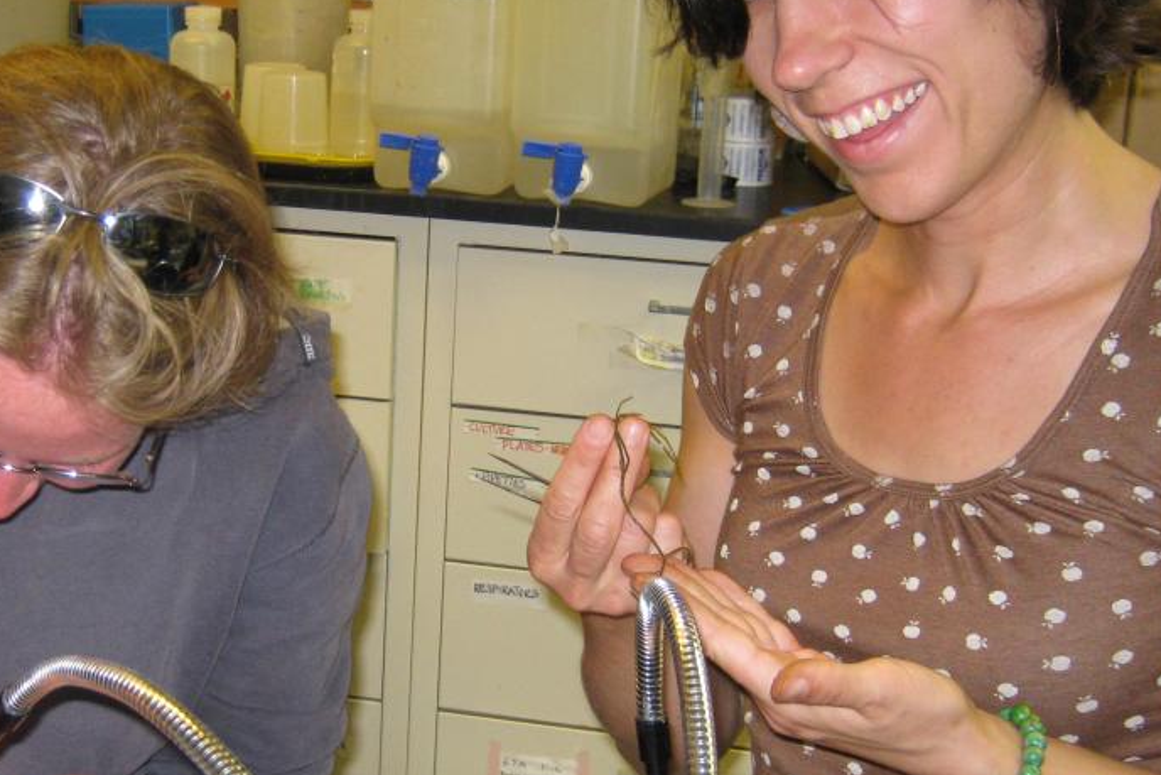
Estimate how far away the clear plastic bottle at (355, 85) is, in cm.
257.0
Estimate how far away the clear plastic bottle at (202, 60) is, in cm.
256.2
